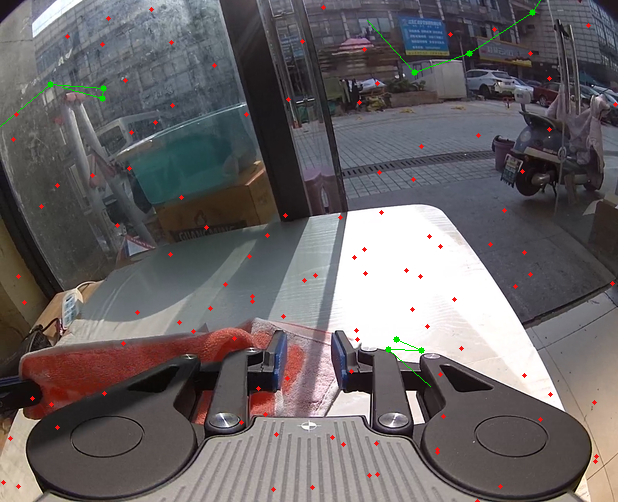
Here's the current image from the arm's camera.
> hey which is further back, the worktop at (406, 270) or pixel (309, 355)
The worktop at (406, 270), it's more distant.
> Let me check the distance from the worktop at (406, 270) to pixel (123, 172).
The distance is about 21.4 inches.
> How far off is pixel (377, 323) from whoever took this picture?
9.8 inches or so.
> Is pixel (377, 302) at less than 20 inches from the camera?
yes
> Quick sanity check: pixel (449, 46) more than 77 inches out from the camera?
yes
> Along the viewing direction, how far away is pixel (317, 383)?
About 8.3 inches.
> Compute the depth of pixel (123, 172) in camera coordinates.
That's 18.5 inches.
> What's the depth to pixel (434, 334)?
The camera is 8.8 inches from pixel (434, 334).
